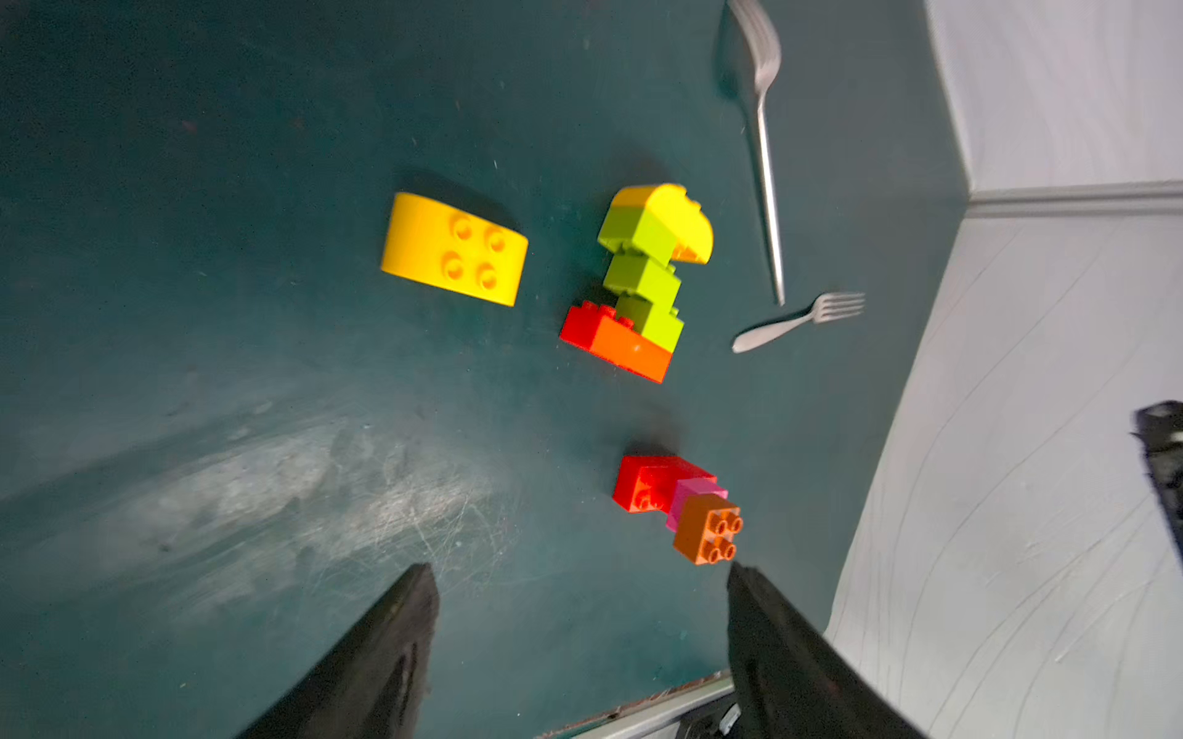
How long would the yellow brick at 450,250 be if I held it up to a ruler (centimetres)? 5.9 centimeters
Kindly provide the distance between the metal fork at 835,306 and the yellow brick at 450,250. Answer in centimetres. 43.1 centimeters
Which is at a greater distance from the camera, the metal fork at 835,306 or the yellow brick at 450,250? The metal fork
